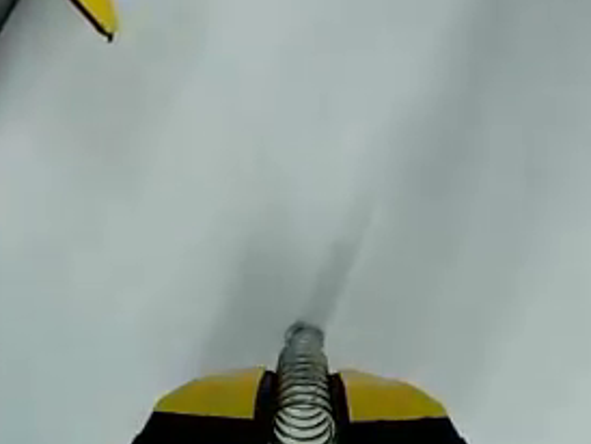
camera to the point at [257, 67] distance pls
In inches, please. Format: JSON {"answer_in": 8.5}
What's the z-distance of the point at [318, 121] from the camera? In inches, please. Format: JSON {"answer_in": 8.4}
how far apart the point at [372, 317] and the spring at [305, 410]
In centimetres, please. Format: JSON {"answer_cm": 10.2}
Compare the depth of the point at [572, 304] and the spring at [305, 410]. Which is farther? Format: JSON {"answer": "point at [572, 304]"}
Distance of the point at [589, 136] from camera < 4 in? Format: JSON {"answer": false}
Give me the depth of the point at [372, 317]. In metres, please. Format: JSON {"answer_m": 0.202}
